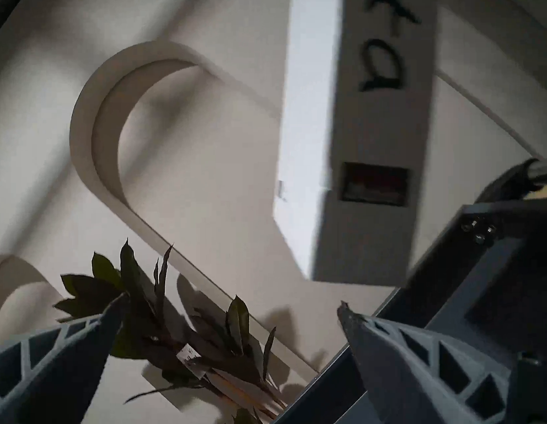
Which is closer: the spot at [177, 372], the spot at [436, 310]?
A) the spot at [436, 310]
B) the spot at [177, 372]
A)
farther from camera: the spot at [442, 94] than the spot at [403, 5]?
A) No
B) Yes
B)
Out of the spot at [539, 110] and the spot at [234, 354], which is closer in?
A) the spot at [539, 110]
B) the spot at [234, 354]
B)
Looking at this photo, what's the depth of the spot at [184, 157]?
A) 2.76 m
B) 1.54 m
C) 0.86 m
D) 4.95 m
B)
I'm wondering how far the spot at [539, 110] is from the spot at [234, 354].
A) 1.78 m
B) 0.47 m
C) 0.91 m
A)
